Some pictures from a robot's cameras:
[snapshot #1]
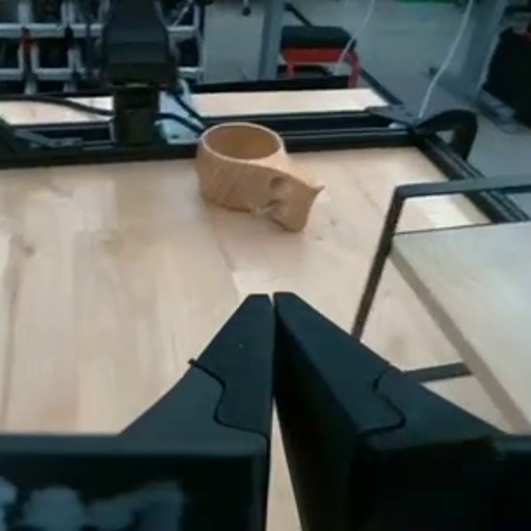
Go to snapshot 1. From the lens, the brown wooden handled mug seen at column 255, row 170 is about 557 millimeters away.
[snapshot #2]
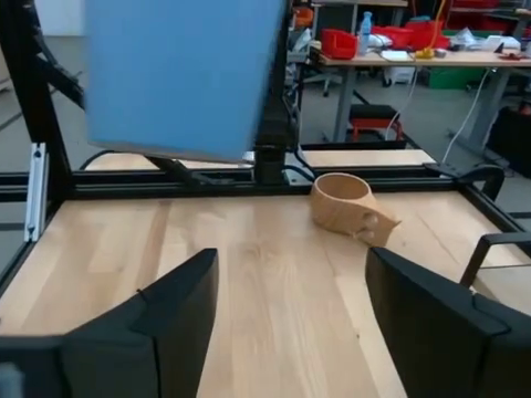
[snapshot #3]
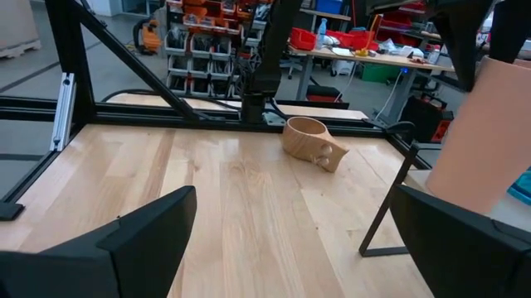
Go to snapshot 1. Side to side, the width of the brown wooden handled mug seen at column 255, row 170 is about 131 millimeters.
